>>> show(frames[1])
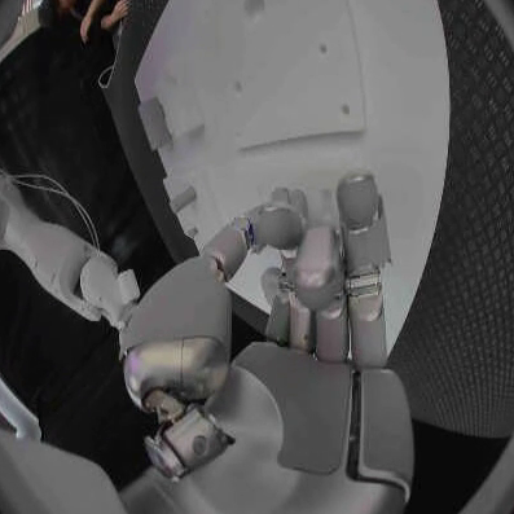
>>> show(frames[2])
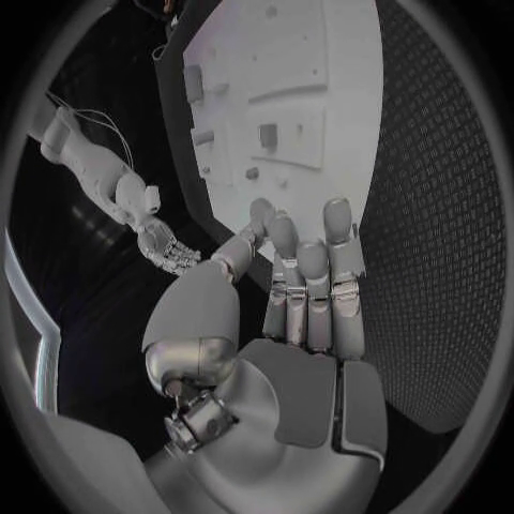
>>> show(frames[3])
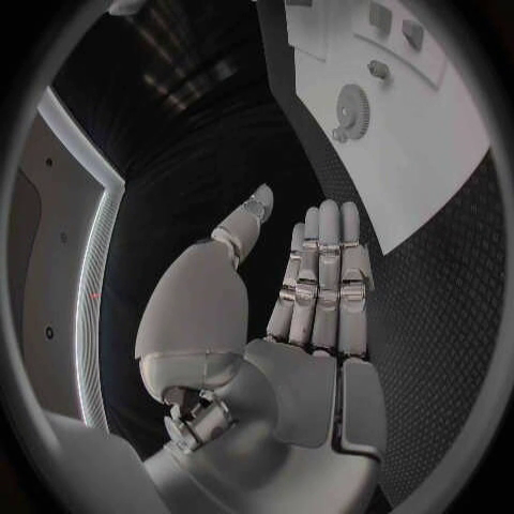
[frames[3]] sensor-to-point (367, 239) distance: 19.6 cm
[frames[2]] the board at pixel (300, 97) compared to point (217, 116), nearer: The board at pixel (300, 97)
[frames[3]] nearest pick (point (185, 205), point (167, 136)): Point (185, 205)
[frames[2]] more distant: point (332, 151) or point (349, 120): Point (332, 151)
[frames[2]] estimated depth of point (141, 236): 27.7 cm
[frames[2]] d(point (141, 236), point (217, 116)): 27.1 cm
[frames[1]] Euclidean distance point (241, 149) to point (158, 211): 42.0 cm
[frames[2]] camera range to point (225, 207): 34.1 cm
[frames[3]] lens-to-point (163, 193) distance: 107.2 cm
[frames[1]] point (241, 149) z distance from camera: 15.0 cm
